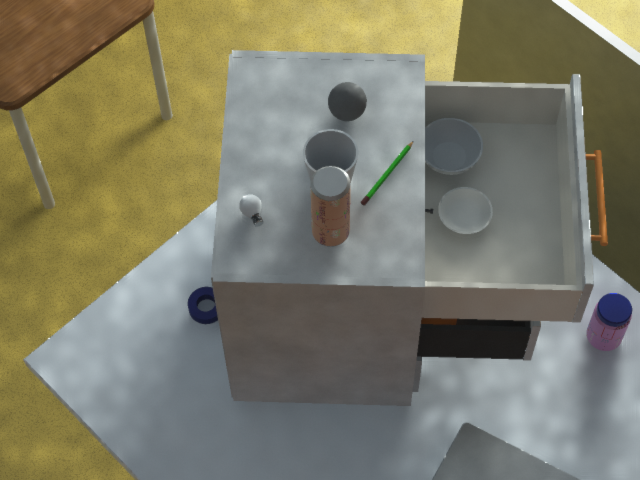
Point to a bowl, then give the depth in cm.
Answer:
[465,210], 211.2 cm

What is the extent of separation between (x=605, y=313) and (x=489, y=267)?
0.909 feet

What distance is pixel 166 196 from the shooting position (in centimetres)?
343.6

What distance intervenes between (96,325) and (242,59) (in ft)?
1.836

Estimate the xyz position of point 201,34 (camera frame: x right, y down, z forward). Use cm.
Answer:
(-31.4, -54.4, 367.5)

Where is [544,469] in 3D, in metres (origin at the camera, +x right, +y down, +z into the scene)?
(0.357, 0.365, 2.211)

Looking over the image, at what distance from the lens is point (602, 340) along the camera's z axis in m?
2.285

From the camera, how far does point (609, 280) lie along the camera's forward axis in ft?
7.828

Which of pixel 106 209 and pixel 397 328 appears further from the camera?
pixel 106 209

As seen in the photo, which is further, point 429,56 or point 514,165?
point 429,56

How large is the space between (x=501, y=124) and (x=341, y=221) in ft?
1.431

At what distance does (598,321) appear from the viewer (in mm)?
2250

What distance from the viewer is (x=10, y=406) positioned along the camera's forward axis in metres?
3.171

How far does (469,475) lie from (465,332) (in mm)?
273

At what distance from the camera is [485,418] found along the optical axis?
89.24 inches

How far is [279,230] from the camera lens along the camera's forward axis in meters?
1.947

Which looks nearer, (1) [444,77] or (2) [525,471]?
(2) [525,471]

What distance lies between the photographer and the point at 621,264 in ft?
9.618

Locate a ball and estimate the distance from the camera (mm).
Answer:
[347,101], 1988 mm
